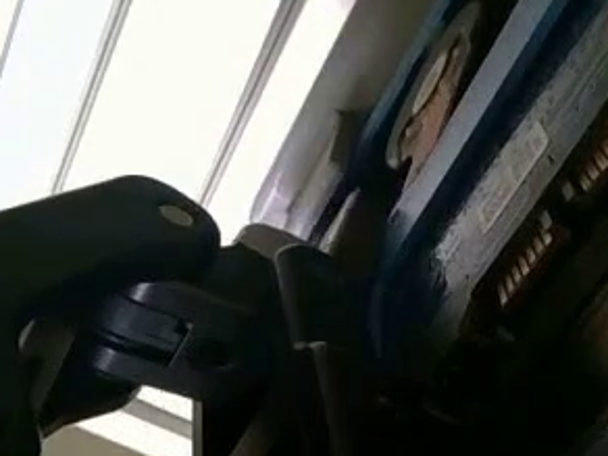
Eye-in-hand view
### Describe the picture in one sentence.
A tilted, dim close-up shows a dark gripper in front of blue and grey equipment, with a bright, lined white surface behind it.

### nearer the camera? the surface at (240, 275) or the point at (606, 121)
point at (606, 121)

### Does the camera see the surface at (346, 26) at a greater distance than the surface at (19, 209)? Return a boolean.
true

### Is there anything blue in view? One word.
Yes

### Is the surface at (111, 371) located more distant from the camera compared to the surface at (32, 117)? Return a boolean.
false

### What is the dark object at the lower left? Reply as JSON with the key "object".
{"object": "gripper"}

